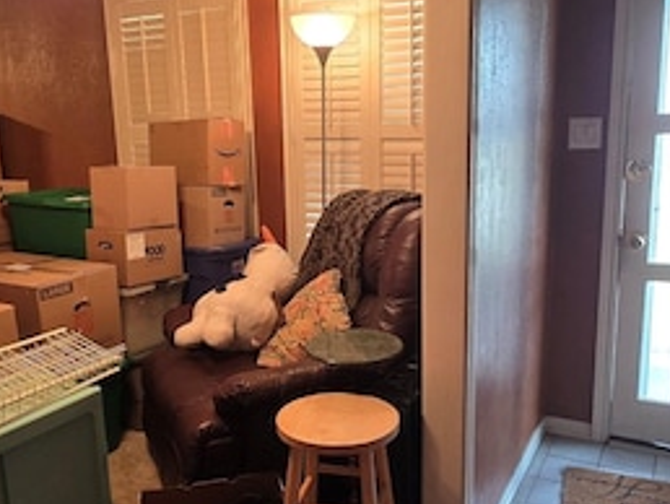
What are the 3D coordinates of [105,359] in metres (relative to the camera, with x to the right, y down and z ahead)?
(-0.69, 0.32, 1.95)

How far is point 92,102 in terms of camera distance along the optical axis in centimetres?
382

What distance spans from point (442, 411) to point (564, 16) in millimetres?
1696

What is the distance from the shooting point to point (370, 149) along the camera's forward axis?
10.2 feet

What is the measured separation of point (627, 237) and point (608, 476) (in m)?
0.96

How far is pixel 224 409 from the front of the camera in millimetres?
2060

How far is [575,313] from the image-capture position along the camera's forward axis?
283cm

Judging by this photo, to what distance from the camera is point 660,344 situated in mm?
2750

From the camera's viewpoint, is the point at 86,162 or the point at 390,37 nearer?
the point at 390,37

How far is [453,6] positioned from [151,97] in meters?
2.37

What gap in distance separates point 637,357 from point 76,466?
222 cm

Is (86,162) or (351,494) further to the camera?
(86,162)

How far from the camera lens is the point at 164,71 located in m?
3.51

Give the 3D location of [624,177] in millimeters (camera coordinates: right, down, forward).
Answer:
(1164, -302, 2653)

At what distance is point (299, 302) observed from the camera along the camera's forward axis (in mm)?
2528

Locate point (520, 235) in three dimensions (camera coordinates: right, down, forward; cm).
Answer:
(65, -6, 231)

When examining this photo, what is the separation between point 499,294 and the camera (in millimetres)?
2122

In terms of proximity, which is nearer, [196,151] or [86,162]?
[196,151]

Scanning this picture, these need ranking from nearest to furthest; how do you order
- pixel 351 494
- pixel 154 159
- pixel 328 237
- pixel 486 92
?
1. pixel 486 92
2. pixel 351 494
3. pixel 328 237
4. pixel 154 159

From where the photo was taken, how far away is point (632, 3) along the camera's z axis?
2.53 meters

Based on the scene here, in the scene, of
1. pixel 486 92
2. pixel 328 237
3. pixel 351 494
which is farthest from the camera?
pixel 328 237

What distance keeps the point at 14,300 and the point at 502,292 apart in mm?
1959

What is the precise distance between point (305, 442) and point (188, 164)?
195cm
